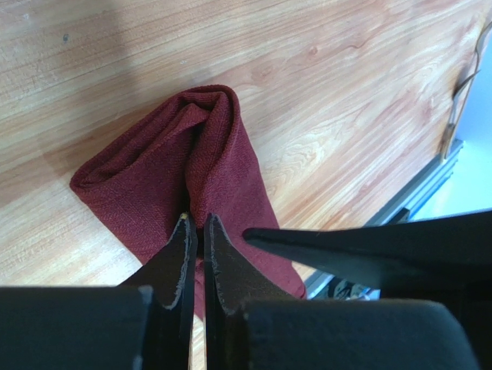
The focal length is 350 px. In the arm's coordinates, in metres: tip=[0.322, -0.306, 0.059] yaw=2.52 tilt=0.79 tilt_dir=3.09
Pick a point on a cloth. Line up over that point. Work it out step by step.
Cloth: pixel (177, 166)
Spot straight below the gripper: (167, 199)
Gap right in the image ~ 0.007 m
Gap up in the image ~ 0.015 m
Image right, in the arm's axes = (cos(yaw), sin(yaw)) = (cos(2.52), sin(2.52)) = (-0.813, 0.582)
Image up, in the arm's axes = (-sin(yaw), cos(yaw)) = (-0.582, -0.813)
Move = gap right * image right + gap up * image up = 0.007 * (-0.813, 0.582) + 0.015 * (-0.582, -0.813) = (-0.014, -0.008) m
Goal = tip + move = (0.322, -0.306) + (-0.014, -0.008) = (0.308, -0.314) m
Length of the move = sqrt((-0.014)**2 + (-0.008)**2) = 0.016 m
Lined up to begin with (within 0.02 m)? 0.016 < 0.02, so yes
